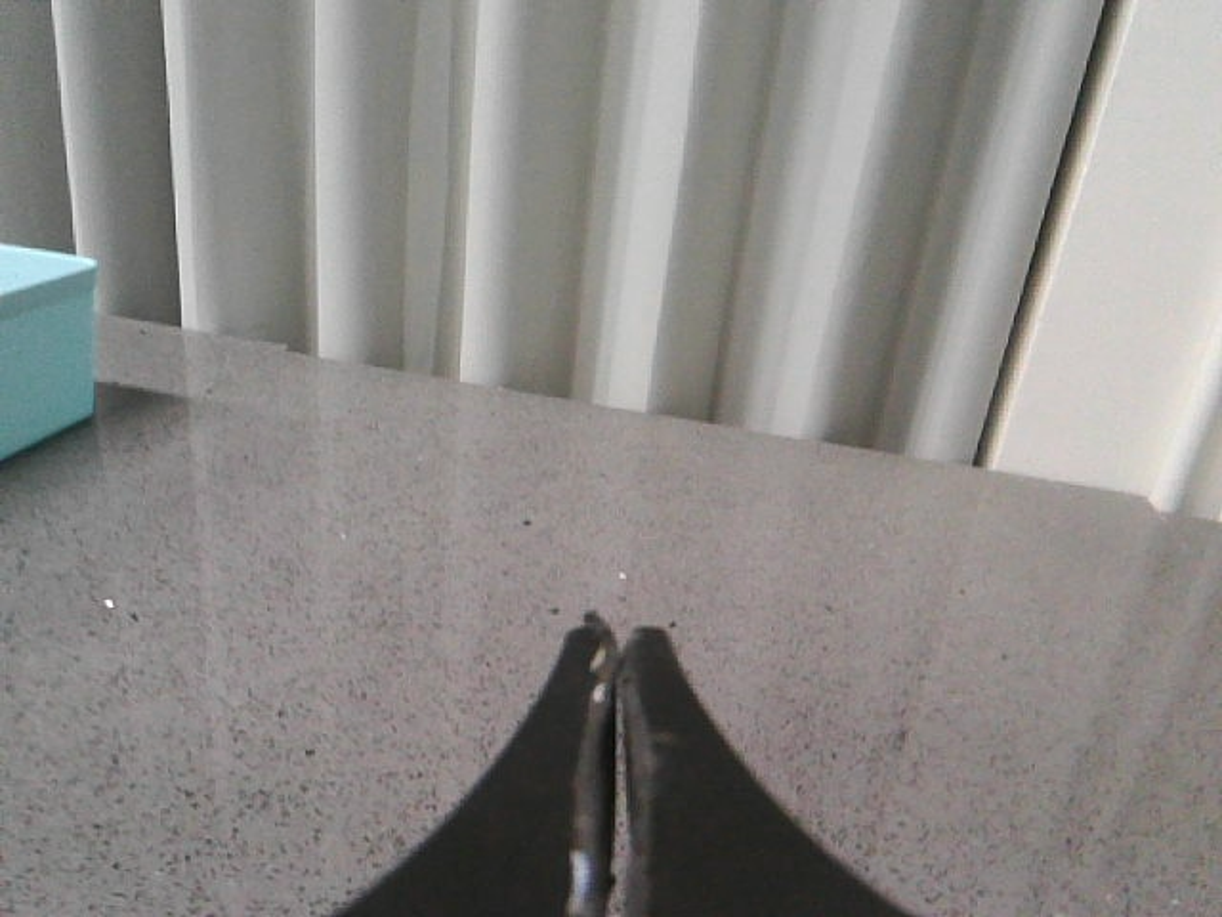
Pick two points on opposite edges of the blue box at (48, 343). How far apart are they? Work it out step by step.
Physical size ≈ 11.5 cm
Edge pixels: (48, 253), (48, 434)
Size in the image = 434 − 253 = 181 px
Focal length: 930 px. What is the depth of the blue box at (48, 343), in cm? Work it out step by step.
Depth = focal length × physical size / size in the image = 930 × 11.5 / 181 = 59.1 cm
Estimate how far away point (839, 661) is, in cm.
46.1
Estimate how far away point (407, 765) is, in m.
0.37
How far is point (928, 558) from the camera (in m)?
0.57
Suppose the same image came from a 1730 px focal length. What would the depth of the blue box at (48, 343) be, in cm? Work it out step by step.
Depth = focal length × physical size / size in the image = 1730 × 11.5 / 181 = 109.9 cm
